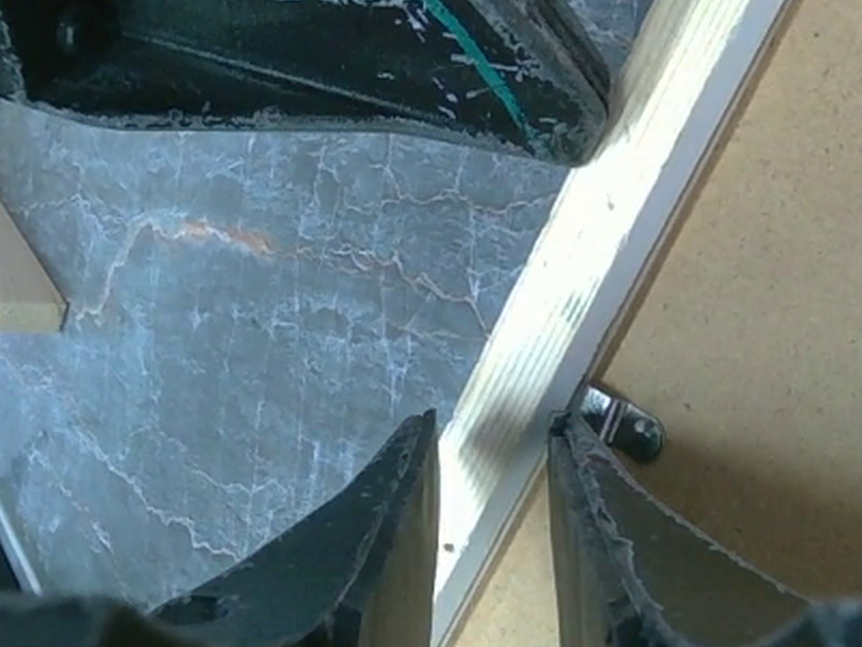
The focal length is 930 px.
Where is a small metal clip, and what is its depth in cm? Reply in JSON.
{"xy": [624, 424], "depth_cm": 14.5}
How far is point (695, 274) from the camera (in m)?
0.139
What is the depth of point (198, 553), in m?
0.258
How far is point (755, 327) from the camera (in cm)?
13.2
